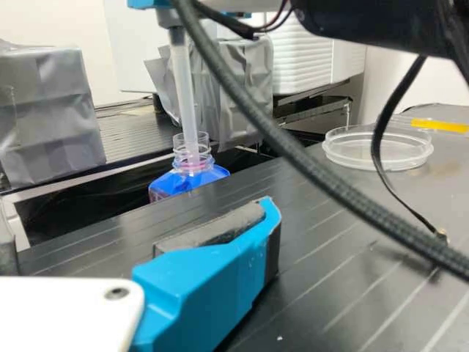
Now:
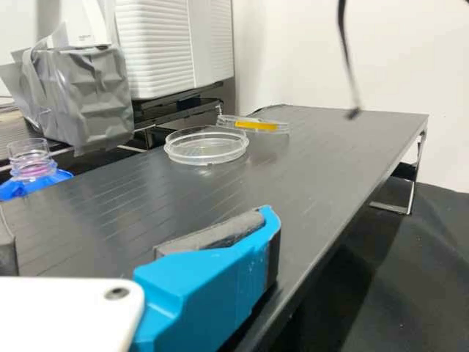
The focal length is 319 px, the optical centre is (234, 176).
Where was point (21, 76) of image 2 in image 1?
[166, 71]
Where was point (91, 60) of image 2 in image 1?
[244, 52]
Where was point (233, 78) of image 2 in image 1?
[362, 73]
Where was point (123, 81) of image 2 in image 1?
[268, 75]
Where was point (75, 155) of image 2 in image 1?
[219, 150]
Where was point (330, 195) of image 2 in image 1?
out of view
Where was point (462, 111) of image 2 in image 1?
out of view
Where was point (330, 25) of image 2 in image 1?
out of view
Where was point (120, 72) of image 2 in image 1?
[267, 65]
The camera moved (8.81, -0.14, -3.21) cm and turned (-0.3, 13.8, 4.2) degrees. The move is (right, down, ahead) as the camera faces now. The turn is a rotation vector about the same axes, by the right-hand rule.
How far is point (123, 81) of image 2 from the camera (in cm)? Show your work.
Match in image 1: (268, 75)
Lens distortion: small
Corrected for the turn = (268, 75) rotated by (0.3, -13.8, -4.2) degrees = (183, 73)
Shift in x = 183 - 123 = 60 px
Pixels from centre = 183 - 234 = -51 px
Depth = (focal length * move right - pixels from centre * move ahead) / shift = (319 * 8.81 - (-51) * (-3.21)) / 60 = (2810.39 - 163.71) / 60 = 2646.68 / 60 = 44.1 cm
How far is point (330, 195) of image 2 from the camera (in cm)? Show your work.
Match in image 1: out of view, so can't triangulate
Depth ≈ 25.0 cm
